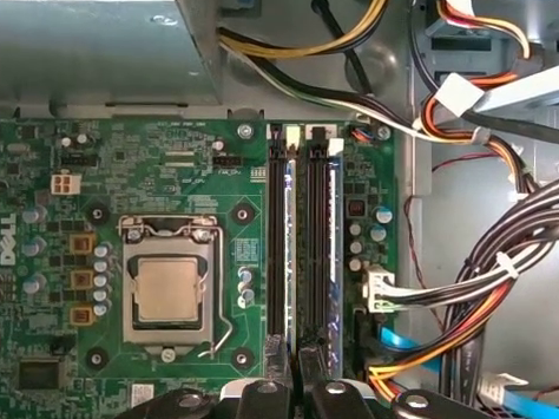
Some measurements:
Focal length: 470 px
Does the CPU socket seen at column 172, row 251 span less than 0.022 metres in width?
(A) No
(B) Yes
A
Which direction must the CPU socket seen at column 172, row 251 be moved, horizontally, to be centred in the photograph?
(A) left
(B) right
B
